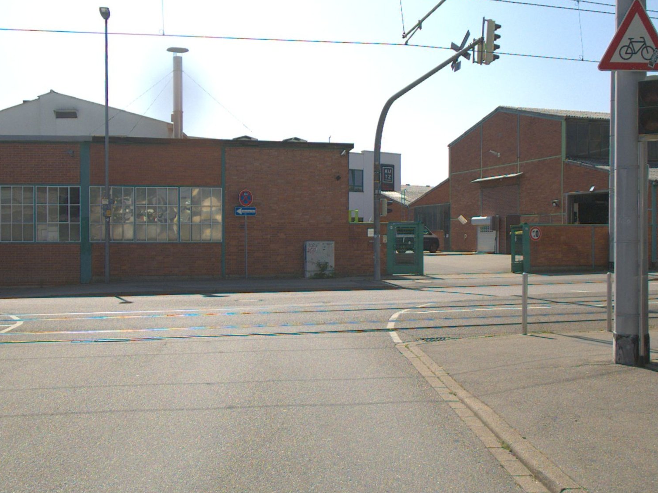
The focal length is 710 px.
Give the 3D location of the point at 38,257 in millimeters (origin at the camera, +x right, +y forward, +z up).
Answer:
(-10566, 25584, -391)

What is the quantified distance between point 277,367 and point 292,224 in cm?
1994

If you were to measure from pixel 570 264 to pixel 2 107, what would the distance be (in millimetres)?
32626

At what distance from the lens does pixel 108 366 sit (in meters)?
7.90

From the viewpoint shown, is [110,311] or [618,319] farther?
[110,311]

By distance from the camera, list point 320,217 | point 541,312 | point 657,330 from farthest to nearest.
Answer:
1. point 320,217
2. point 541,312
3. point 657,330

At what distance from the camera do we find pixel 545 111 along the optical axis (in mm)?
42706

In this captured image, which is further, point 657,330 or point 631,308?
point 631,308

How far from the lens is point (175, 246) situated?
26603mm

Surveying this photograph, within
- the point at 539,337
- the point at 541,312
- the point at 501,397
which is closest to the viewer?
the point at 501,397

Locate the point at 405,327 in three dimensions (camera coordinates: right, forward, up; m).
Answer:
(1.23, 11.55, -1.25)

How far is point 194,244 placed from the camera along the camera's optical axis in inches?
1056

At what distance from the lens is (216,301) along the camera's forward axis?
54.3 feet

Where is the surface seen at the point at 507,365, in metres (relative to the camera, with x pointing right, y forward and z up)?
(1.97, 7.90, -1.25)

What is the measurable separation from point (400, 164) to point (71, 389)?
72243 mm

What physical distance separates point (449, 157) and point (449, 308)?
37729 mm

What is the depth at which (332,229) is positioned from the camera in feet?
92.7

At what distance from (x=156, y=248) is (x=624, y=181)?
20.7 metres

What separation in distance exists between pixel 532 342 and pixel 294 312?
5333mm

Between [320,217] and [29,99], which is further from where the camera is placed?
[29,99]

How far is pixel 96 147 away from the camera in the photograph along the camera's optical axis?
25.8 m

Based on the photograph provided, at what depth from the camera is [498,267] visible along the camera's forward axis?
32541 millimetres

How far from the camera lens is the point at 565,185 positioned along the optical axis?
3930cm
